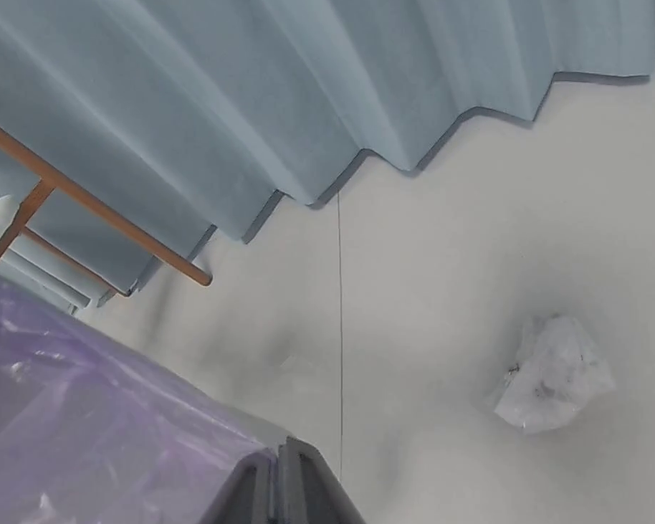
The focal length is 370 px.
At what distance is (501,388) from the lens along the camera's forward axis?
0.355 m

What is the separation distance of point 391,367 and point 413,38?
45.4cm

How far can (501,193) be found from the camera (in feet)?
1.734

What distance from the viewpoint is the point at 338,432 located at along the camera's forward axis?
44.6 centimetres

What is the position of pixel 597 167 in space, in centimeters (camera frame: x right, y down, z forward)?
(39.1, -13.4, 46.9)

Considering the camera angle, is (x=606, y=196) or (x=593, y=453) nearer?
(x=593, y=453)

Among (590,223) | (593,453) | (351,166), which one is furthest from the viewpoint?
(351,166)

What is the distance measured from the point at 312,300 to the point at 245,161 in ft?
0.982

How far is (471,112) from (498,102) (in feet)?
0.264

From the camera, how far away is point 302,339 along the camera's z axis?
0.563 m

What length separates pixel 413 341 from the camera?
18.66 inches

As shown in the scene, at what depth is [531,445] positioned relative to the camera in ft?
1.016

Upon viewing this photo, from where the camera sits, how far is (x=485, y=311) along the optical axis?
0.453m

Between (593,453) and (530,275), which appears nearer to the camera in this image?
(593,453)

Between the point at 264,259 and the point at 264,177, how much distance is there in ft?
0.533

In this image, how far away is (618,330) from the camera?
0.353m

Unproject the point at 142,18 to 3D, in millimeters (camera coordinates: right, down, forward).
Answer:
(-234, -321, 395)

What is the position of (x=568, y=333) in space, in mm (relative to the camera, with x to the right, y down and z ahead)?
(237, 68, 329)

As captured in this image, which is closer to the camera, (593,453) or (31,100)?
(593,453)

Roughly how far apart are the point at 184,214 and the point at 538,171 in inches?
26.67

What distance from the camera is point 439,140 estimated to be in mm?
640

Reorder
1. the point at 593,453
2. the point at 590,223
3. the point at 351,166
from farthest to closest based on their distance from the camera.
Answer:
the point at 351,166
the point at 590,223
the point at 593,453

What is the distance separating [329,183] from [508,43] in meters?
0.369
